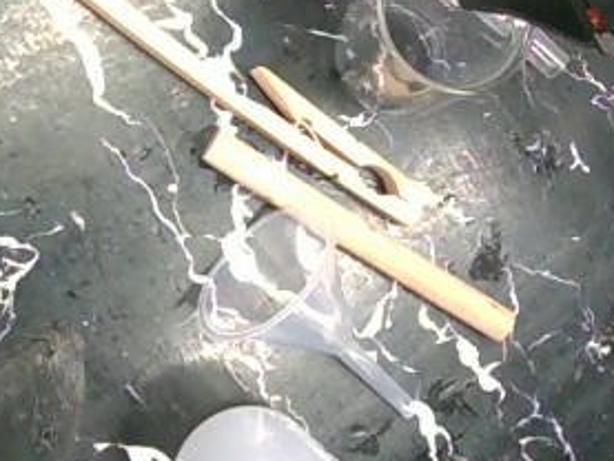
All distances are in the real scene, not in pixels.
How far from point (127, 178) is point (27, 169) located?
0.036m

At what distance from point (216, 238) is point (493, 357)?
0.445ft

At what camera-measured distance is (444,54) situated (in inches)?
15.84

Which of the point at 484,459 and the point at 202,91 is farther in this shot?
the point at 484,459

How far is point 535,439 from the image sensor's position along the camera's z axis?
431mm

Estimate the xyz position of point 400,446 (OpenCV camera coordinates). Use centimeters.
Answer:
(4.1, 9.3, 41.3)

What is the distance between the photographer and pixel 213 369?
388 mm

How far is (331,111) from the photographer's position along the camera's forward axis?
0.395 m

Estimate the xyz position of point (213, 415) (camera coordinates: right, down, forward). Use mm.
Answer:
(-37, 74, 389)

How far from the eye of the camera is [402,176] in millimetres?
393

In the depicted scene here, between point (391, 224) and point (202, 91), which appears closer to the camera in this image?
point (202, 91)

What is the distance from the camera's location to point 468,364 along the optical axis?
1.377 ft

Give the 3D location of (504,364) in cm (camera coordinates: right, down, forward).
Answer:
(8.9, 6.0, 42.5)

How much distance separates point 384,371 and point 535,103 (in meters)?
0.136

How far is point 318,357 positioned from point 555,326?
0.113m

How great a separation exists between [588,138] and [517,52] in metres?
0.070

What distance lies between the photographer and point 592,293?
43.5 cm

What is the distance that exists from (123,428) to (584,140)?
0.235 metres

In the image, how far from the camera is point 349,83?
1.299ft

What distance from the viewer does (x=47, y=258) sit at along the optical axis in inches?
14.48

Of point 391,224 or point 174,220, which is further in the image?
point 391,224
